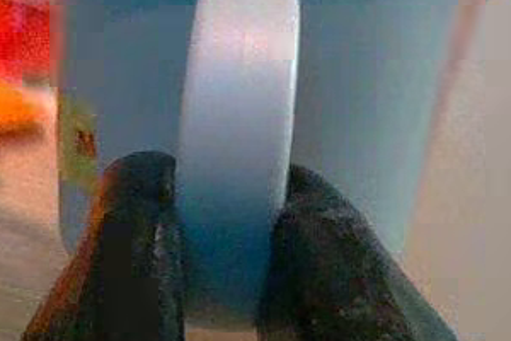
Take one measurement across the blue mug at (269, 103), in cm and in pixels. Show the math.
Actual size ≈ 7.0 cm
Edge pixels: (60, 90), (431, 114)
Size in the image = √((431 − 60)² + (114 − 90)²) = 372 px
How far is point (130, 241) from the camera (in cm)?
7.4
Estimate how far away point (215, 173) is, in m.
0.081
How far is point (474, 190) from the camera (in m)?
0.329
